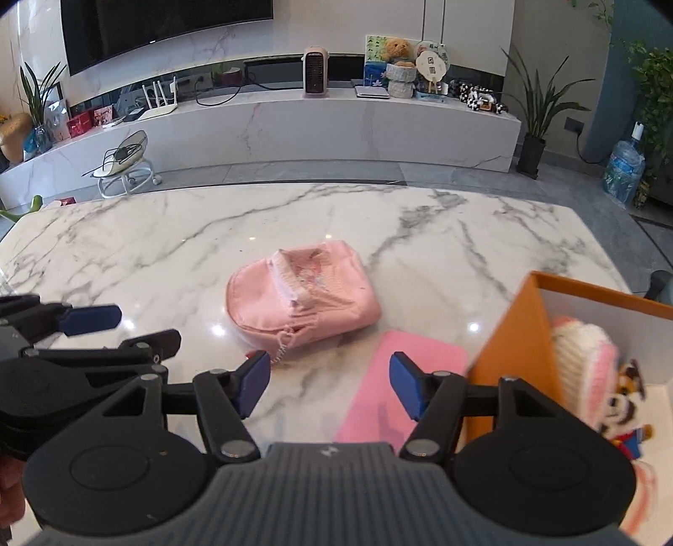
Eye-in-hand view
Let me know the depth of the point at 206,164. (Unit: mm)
1368 mm.
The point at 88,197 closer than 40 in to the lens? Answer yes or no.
No.
